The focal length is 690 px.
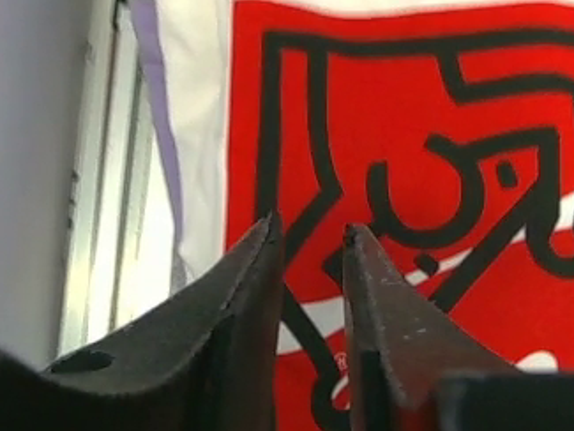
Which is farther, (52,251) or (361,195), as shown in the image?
(52,251)

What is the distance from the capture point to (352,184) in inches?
9.28

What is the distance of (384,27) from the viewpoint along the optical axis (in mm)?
242

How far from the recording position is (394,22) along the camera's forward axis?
0.793 ft

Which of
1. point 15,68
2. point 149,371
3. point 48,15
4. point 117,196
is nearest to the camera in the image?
point 149,371

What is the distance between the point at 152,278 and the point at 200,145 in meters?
0.072

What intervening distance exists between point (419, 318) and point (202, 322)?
0.094 feet

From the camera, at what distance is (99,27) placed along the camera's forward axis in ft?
1.043

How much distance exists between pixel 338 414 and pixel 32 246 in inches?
5.57

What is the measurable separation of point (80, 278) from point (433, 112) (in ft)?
0.563

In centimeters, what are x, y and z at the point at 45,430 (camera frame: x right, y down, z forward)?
(-1.3, 1.2, 4.0)

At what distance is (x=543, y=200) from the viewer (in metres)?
0.230

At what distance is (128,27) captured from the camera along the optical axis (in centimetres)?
31.1

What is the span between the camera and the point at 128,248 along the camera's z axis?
302 mm

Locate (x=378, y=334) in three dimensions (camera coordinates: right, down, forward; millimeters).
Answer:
(12, 15, 88)

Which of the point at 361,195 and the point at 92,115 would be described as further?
the point at 92,115

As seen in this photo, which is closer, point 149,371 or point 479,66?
point 149,371

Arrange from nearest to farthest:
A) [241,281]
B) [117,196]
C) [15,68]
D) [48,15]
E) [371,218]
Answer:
[241,281] → [371,218] → [15,68] → [48,15] → [117,196]

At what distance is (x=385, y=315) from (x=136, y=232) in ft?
0.723

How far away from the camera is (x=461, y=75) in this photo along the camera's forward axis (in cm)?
23.8

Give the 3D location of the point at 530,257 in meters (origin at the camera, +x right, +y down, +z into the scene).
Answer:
(0.081, 0.014, 0.226)

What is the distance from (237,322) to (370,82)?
163 millimetres

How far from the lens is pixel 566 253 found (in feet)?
0.743
